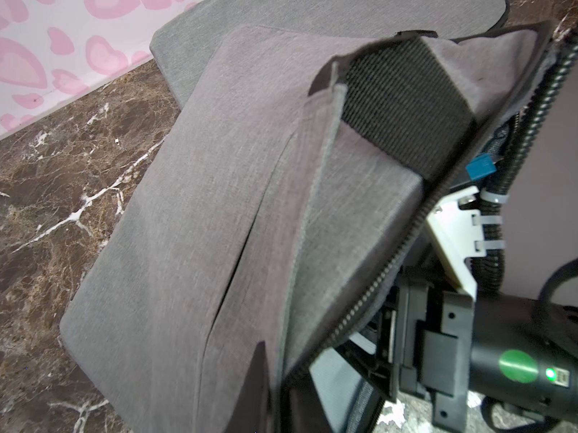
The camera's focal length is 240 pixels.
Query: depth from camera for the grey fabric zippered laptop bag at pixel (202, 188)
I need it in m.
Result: It's about 0.186 m away.
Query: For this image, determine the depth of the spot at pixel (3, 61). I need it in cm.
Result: Somewhere near 33.7 cm.
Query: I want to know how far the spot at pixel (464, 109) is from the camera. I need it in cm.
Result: It's roughly 8.4 cm from the lens.
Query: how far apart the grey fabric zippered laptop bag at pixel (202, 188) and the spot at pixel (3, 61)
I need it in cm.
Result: The distance is about 43.2 cm.
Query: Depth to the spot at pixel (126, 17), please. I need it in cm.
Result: Its depth is about 36.3 cm.
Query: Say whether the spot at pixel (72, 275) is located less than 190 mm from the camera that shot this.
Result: no
